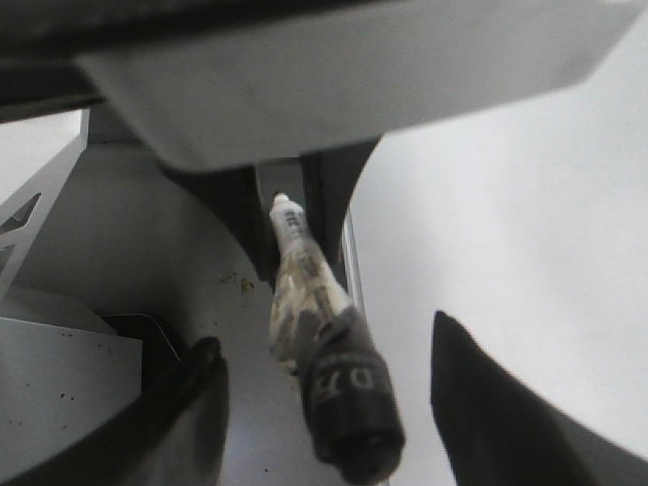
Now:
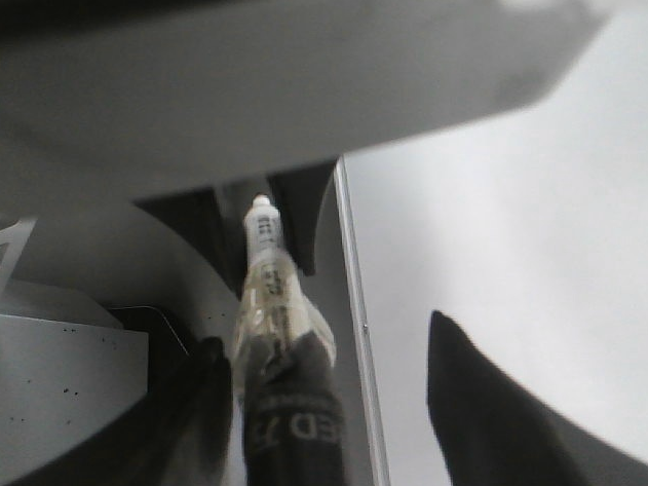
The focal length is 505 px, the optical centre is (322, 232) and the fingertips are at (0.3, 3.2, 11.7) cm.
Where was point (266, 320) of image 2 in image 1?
[309, 297]
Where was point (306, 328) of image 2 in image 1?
[345, 304]
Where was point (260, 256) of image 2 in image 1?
[293, 244]
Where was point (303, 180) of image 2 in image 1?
[340, 170]
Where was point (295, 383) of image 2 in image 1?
[349, 344]
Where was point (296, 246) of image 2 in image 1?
[325, 235]
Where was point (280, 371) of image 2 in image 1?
[333, 336]
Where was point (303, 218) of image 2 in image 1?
[334, 209]
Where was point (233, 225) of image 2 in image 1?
[265, 217]
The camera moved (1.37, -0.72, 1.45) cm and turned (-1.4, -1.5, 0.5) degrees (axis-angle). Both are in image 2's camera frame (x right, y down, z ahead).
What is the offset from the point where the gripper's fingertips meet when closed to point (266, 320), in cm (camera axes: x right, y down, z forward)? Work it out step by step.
Same point in image 1: (309, 297)
Lens distortion: small
Corrected for the turn = (309, 297) rotated by (1.4, 1.5, -0.5) degrees = (323, 285)
Shift in x = 323 - 266 = 57 px
Pixels from centre = 323 - 322 = 1 px
Depth = (focal length * move right - pixels from centre * move ahead) / shift = (505 * 1.37 - 1 * 1.45) / 57 = (691.85 - 1.45) / 57 = 690.4 / 57 = 12.1 cm
Right of the camera = (x - centre x) * depth / focal length = (266 - 322) * 12.1 / 505 = -1.3 cm
Down from the camera = (y - centre y) * depth / focal length = (320 - 232) * 12.1 / 505 = 2.1 cm
From the fingertips = (right, down, depth) - fingertips = (-1.3, 2.1, 12.1) - (0.3, 3.2, 11.7) = (-1.6, -1.1, 0.4) cm
Between the fingers? maybe
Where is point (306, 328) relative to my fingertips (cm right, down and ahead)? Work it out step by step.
Same point in image 1: (345, 304)
Lens distortion: small
Corrected for the turn = (345, 304) rotated by (1.4, 1.5, -0.5) degrees = (359, 291)
Shift in x = 359 - 306 = 53 px
Pixels from centre = 359 - 322 = 37 px
Depth = (focal length * move right - pixels from centre * move ahead) / shift = (505 * 1.37 - 37 * 1.45) / 53 = (691.85 - 53.65) / 53 = 638.2 / 53 = 12.0 cm
Right of the camera = (x - centre x) * depth / focal length = (306 - 322) * 12.0 / 505 = -0.4 cm
Down from the camera = (y - centre y) * depth / focal length = (328 - 232) * 12.0 / 505 = 2.3 cm
From the fingertips = (right, down, depth) - fingertips = (-0.4, 2.3, 12.0) - (0.3, 3.2, 11.7) = (-0.7, -0.9, 0.3) cm
Between the fingers? maybe
